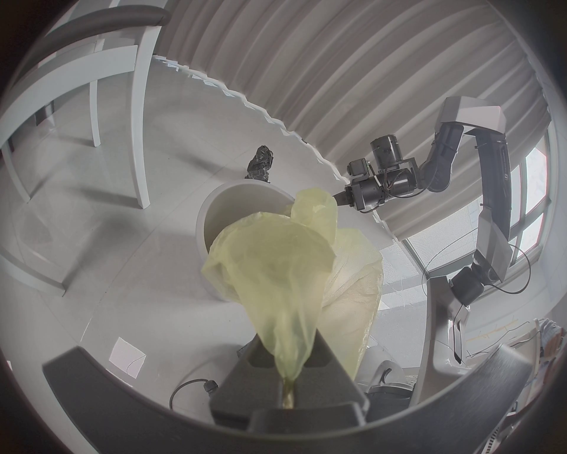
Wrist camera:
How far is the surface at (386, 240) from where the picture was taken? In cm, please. 133.7
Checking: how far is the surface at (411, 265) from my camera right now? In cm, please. 165.0
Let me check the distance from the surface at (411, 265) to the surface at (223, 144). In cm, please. 240.5
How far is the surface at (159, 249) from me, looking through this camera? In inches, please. 13.1
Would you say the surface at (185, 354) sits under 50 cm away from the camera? Yes
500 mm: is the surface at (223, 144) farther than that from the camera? Yes
